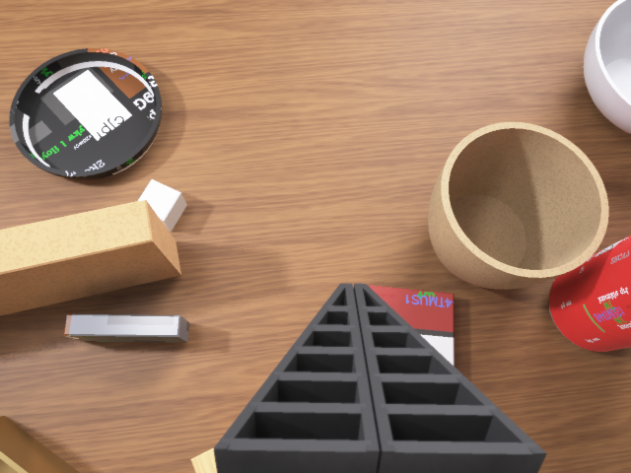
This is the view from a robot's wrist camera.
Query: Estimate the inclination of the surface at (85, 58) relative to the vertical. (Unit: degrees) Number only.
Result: 13
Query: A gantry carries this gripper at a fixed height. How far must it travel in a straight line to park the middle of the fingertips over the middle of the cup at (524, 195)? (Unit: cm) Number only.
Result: 12.8
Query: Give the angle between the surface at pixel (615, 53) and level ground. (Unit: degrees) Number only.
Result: 36
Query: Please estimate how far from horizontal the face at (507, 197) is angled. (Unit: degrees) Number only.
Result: 68
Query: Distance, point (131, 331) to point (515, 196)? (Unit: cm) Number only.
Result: 23.8
